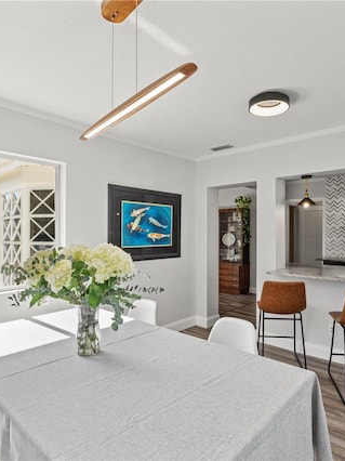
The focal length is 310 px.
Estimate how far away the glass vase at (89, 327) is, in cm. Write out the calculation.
Opposite edges: (86, 304), (88, 356)
Physical size ≈ 27.3 cm
Size in pixels = sqrt((88 - 86)^2 + (356 - 304)^2) = 52 px
Depth = focal length * physical size / size in pixels = 310 * 27.3 / 52 = 162.8 cm
